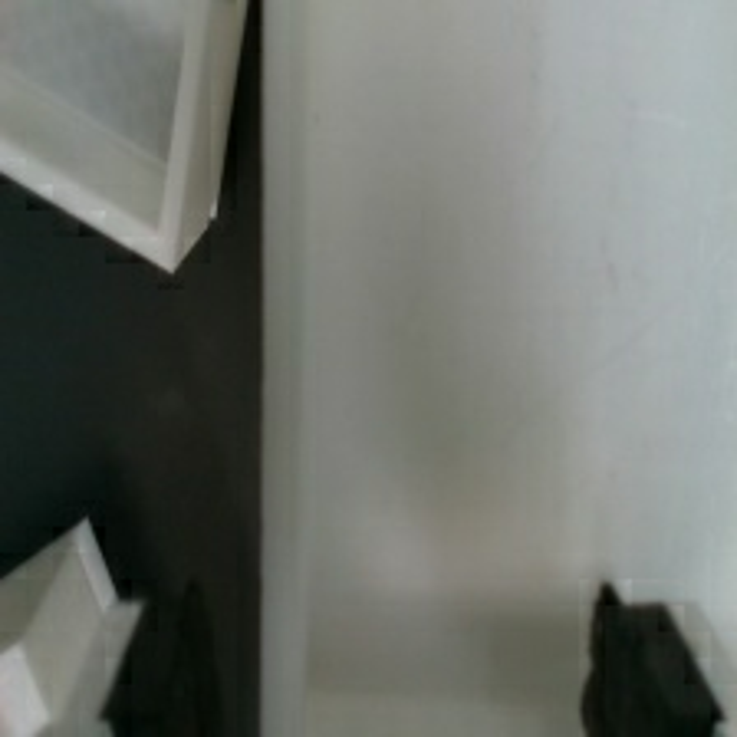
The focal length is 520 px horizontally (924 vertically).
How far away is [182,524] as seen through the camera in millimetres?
194

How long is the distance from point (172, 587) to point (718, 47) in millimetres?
216

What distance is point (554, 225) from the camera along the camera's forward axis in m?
0.140

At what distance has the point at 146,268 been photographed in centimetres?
17.6

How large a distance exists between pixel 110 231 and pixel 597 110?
0.144 metres

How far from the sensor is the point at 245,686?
8.19 inches

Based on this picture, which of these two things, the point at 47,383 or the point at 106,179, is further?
the point at 47,383

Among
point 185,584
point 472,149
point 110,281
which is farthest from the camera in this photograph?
point 185,584

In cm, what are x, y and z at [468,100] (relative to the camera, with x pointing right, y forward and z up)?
(2.5, 13.6, 3.8)

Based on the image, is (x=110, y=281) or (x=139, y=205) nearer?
(x=139, y=205)

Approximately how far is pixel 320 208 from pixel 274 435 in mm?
65

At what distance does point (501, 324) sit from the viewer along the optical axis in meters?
0.144

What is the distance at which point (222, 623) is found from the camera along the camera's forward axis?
20.2cm

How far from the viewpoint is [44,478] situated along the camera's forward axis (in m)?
0.188

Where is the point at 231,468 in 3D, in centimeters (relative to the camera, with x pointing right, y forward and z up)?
(-5.2, 19.1, -2.2)

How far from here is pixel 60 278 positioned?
6.91 inches

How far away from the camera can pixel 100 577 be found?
0.189 m

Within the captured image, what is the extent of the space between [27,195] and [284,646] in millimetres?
127

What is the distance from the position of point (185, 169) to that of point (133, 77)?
4.9cm

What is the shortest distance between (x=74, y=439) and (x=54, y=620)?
3.8cm

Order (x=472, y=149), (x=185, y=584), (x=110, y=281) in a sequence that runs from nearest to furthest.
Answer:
(x=472, y=149) → (x=110, y=281) → (x=185, y=584)

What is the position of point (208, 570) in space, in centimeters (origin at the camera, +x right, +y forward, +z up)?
(-6.3, 19.8, -4.5)

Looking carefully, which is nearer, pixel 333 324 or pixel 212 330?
pixel 333 324
